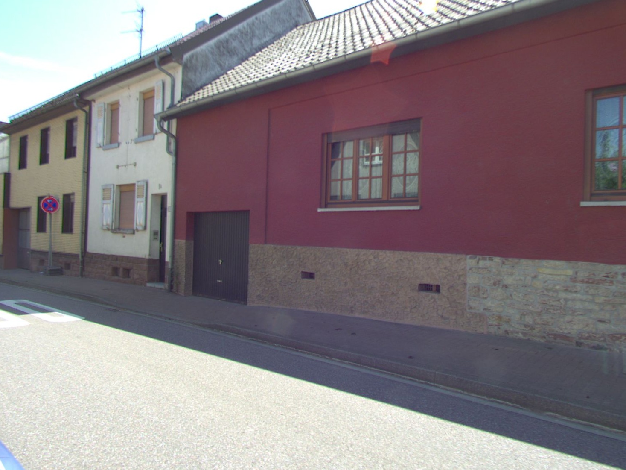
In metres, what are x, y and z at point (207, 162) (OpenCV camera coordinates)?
(-2.62, -1.75, 10.62)

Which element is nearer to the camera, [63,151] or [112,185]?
[112,185]

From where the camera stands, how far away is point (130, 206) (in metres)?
13.5

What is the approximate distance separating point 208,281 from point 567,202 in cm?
812

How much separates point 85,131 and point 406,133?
12401mm

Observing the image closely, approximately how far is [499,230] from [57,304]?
33.0ft

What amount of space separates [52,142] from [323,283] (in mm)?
14568

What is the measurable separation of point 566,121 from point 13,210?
22.9m

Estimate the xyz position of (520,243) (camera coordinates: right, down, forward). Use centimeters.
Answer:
(295, 12, 598)

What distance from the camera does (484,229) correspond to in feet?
20.8

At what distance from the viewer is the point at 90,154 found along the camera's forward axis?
593 inches

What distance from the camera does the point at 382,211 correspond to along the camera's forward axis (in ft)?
24.4

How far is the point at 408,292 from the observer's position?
705cm

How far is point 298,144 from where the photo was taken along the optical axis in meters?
8.82

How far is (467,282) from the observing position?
21.2 feet

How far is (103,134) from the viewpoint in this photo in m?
14.5

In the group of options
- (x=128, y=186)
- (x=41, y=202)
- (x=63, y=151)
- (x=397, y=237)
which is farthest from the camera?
(x=41, y=202)

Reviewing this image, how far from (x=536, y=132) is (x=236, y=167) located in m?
6.37

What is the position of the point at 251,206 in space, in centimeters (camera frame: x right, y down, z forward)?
(-136, -63, 957)

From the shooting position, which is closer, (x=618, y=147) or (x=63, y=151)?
(x=618, y=147)

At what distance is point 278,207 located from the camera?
29.9ft

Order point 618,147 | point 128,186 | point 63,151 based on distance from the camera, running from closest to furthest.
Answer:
point 618,147 → point 128,186 → point 63,151

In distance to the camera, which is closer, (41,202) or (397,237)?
(397,237)
